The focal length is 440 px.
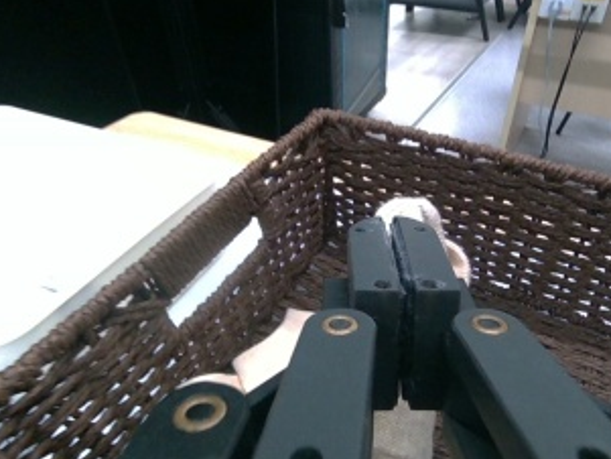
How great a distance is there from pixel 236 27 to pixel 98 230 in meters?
1.182

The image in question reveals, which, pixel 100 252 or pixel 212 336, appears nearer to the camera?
pixel 212 336

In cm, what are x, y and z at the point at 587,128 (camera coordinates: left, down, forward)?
(-129.9, -46.5, 189.9)

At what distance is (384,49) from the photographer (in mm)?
2081

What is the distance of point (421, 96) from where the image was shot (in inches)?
87.96

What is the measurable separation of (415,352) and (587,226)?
0.754ft

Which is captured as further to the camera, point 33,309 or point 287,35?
point 287,35

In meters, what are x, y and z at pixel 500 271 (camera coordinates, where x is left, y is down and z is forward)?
(-0.142, 0.030, 0.307)

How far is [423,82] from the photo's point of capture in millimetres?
2378

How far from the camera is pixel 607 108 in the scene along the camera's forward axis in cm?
126.4

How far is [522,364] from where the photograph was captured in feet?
0.193

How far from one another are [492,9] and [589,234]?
12.432 feet

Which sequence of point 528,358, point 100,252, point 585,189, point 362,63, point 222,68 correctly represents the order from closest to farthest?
point 528,358 < point 585,189 < point 100,252 < point 222,68 < point 362,63

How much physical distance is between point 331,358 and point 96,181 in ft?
1.421

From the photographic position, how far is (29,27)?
3.784 ft

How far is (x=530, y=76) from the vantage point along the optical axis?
1.333m

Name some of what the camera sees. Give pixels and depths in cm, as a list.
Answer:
- dark brown woven wicker basket [573,222]: 25.3 cm

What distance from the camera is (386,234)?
0.104 meters
